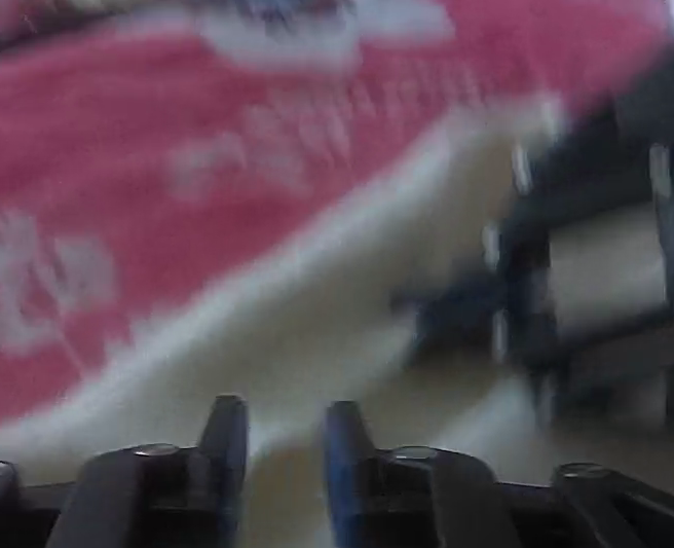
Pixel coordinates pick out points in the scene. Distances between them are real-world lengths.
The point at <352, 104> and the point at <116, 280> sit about 184 mm from each other.
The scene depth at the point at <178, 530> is 99 mm.
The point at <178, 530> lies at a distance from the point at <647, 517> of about 61 mm.
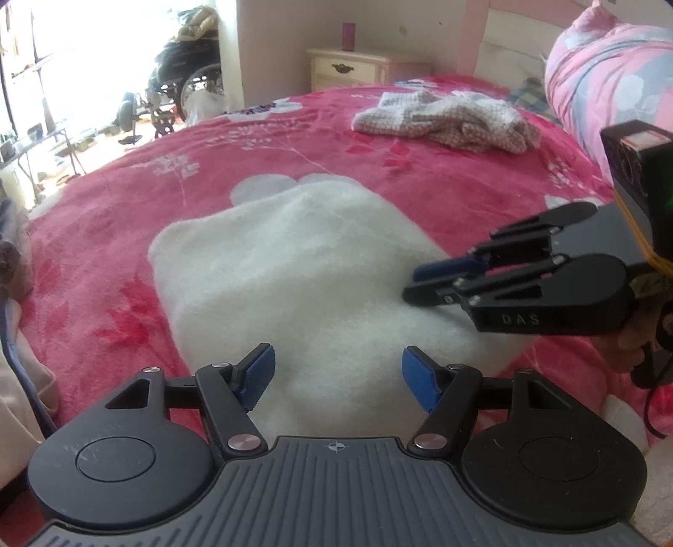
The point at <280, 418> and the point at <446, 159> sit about 530 mm from each other.
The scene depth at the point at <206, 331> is 185 mm.
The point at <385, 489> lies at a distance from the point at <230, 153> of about 573 mm.
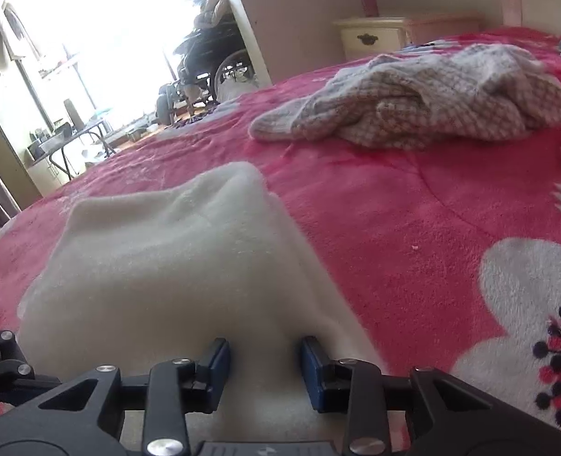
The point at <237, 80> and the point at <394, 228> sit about 1828 mm from each other.
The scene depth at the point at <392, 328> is 197 mm.
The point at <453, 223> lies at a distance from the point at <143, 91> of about 3242 mm.
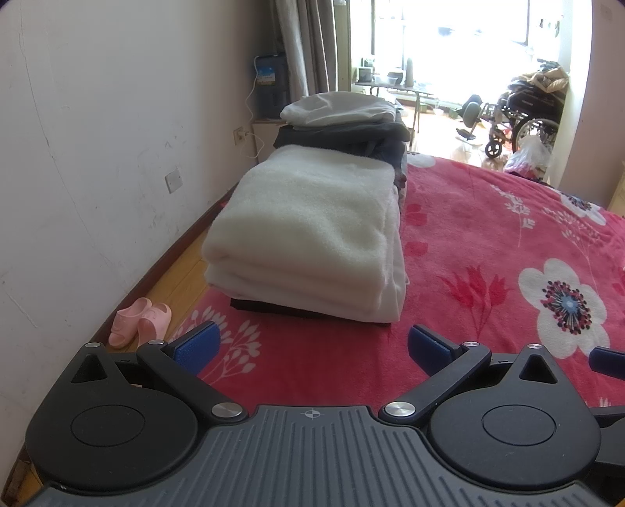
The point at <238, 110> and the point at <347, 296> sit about 1388 mm from each other.
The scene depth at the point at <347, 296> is 316 mm.
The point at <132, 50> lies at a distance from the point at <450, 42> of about 3023 mm.
